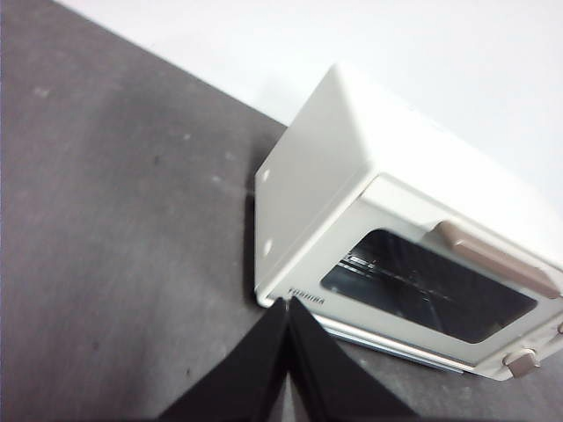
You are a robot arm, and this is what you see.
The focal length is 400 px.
Which sits closer to the camera, point (175, 25) or point (94, 210), in this frame?
=> point (94, 210)
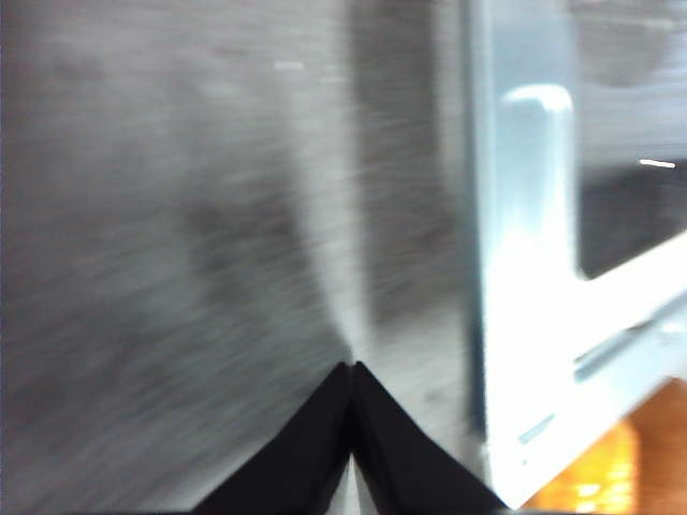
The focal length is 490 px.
Which sits closer to the camera, point (433, 487) or point (189, 164), in this frame?
=> point (433, 487)
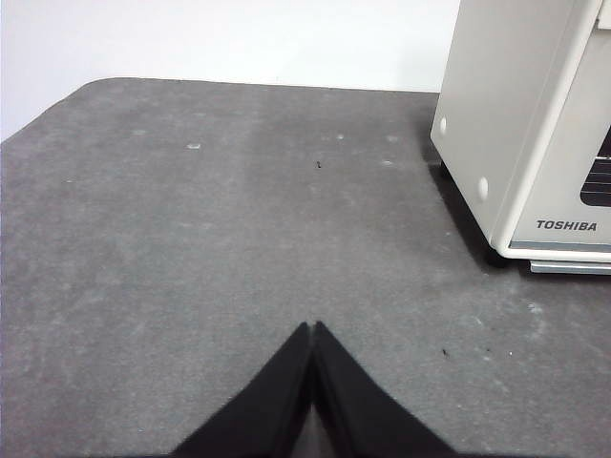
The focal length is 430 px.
Which sits closer to the camera, point (150, 52) or point (542, 214), in this frame?
=> point (542, 214)
